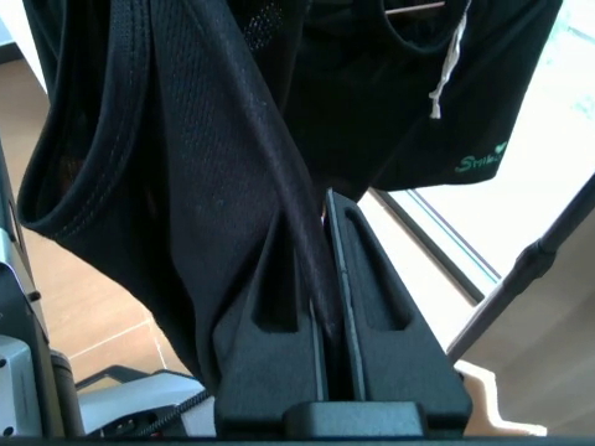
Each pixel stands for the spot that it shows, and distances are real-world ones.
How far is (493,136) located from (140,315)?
112.1 centimetres

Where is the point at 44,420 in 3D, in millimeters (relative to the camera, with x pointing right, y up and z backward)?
(-213, -166, -324)

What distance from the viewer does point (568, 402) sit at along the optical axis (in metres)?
0.927

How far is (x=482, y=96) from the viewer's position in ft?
2.031

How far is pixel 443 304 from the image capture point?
4.364 feet

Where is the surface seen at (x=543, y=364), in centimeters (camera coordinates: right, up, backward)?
(57.2, -33.1, -93.8)

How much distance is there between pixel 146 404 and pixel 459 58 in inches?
36.44

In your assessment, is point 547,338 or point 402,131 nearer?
point 402,131

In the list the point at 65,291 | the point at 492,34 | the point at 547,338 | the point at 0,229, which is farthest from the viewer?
the point at 65,291

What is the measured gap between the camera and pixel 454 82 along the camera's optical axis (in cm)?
58.3

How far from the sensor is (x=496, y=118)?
0.663 metres

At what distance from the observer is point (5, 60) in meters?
2.301

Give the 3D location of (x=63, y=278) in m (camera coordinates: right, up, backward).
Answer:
(-0.812, -0.191, -1.348)

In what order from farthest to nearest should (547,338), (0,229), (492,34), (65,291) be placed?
(65,291)
(547,338)
(492,34)
(0,229)

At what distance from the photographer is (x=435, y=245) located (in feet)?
4.738

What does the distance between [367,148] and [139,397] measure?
29.70 inches

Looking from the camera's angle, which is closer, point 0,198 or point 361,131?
point 0,198

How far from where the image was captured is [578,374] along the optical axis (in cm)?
85.1

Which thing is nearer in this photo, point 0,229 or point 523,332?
point 0,229

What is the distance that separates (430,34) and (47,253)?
144.7cm

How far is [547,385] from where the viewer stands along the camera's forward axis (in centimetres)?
95.1

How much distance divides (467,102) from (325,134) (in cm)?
22.8

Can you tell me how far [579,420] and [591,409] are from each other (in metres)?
0.073
